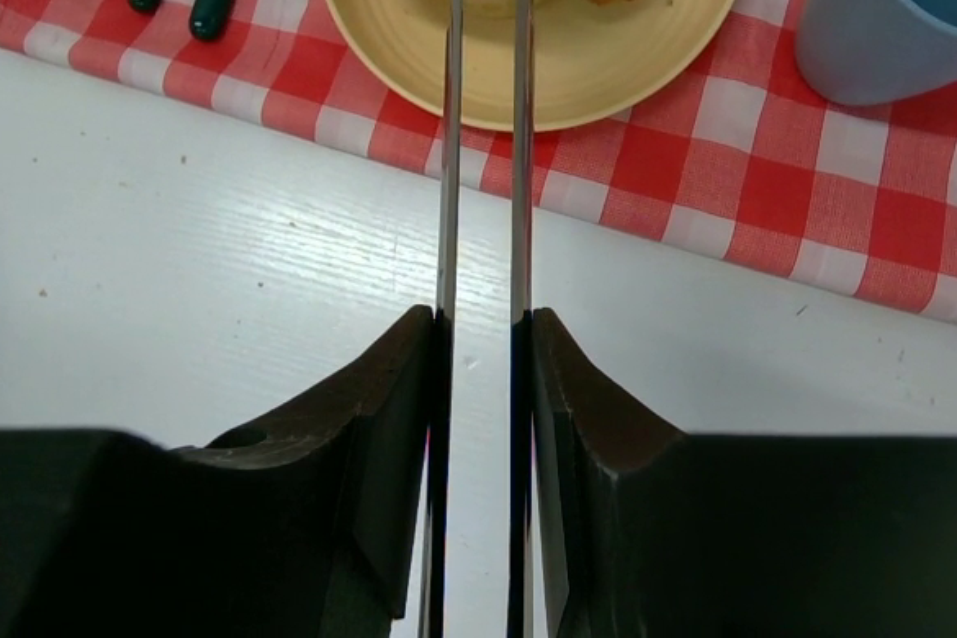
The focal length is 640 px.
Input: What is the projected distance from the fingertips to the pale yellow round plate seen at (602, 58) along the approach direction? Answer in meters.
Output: 0.177 m more.
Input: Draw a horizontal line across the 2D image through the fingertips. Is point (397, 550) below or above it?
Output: Point (397, 550) appears below the fingertips in the 2D image.
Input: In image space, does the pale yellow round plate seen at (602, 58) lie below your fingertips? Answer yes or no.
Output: No.
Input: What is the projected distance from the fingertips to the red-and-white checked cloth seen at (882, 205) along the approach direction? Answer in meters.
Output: 0.112 m more.
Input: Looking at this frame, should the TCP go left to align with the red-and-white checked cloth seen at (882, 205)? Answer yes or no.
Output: no
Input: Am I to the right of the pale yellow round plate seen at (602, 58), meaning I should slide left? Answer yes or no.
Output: no
